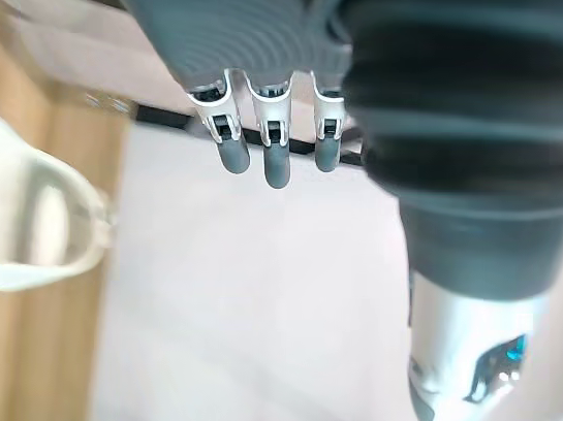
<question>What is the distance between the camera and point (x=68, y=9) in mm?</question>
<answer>189 millimetres</answer>
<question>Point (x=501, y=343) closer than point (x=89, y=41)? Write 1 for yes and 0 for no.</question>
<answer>1</answer>
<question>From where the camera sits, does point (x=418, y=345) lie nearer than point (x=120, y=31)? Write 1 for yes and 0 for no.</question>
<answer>1</answer>
